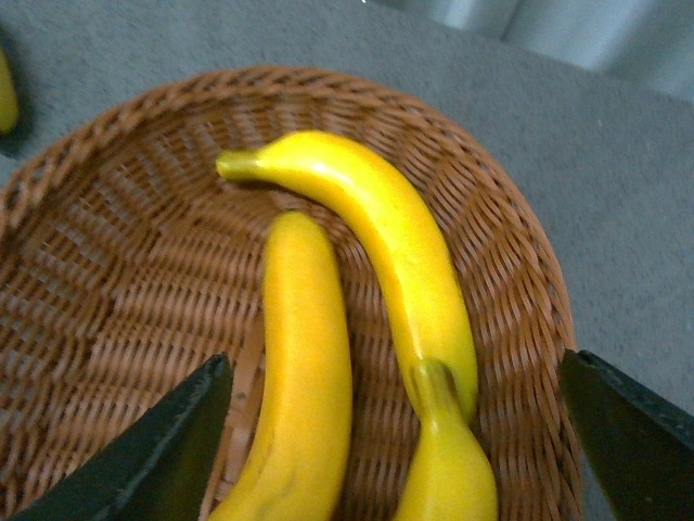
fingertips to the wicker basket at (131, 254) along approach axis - 13 cm
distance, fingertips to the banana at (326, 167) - 16 cm
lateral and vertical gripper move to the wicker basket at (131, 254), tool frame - Left 12 cm / down 4 cm
